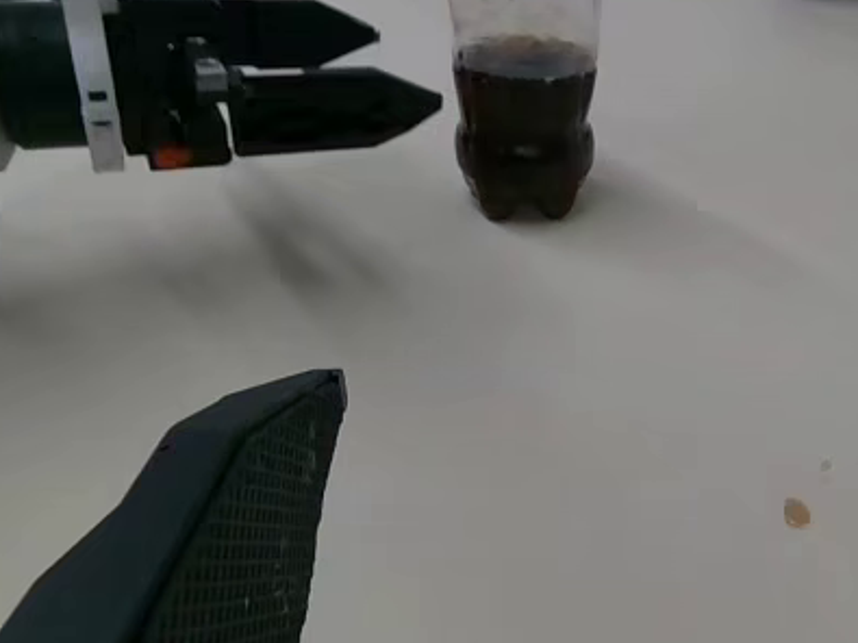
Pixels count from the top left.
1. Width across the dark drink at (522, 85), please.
Best guess: 55 mm.
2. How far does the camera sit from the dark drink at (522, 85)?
Looks like 330 mm.
